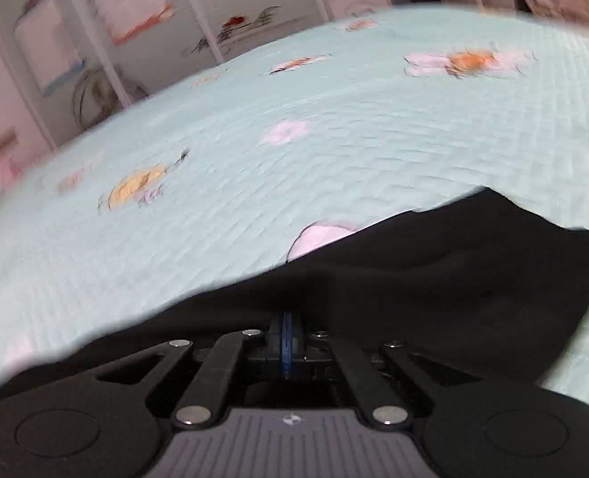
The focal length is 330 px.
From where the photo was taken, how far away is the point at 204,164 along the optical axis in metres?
0.328

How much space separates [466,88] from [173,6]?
1914 mm

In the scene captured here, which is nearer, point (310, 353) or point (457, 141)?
point (310, 353)

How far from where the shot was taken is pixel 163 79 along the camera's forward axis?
69.71 inches

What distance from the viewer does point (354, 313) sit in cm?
12.2

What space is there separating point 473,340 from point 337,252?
0.083 m

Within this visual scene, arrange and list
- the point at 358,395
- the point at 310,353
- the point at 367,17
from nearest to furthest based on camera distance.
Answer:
the point at 358,395 → the point at 310,353 → the point at 367,17

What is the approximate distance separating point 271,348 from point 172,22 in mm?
2068

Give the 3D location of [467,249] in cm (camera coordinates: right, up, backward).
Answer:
(7.3, -0.4, -12.8)

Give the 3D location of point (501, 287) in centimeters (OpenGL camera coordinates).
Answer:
(8.0, -1.9, -11.2)

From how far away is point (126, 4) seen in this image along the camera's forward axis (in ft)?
4.684

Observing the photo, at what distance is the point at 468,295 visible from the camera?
11.5cm

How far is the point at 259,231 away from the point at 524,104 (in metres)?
0.243

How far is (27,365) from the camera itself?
18.7cm

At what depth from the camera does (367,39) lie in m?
0.552

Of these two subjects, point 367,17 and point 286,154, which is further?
point 367,17

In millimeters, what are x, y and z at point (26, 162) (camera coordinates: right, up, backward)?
(-1751, 499, -1621)

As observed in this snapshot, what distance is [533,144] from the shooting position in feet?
0.587

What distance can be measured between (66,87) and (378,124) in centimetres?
228.8

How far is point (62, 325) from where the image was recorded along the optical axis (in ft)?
0.691

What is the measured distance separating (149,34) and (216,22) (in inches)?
16.37

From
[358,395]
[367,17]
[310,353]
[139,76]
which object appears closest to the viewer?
[358,395]

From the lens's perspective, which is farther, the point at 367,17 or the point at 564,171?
the point at 367,17
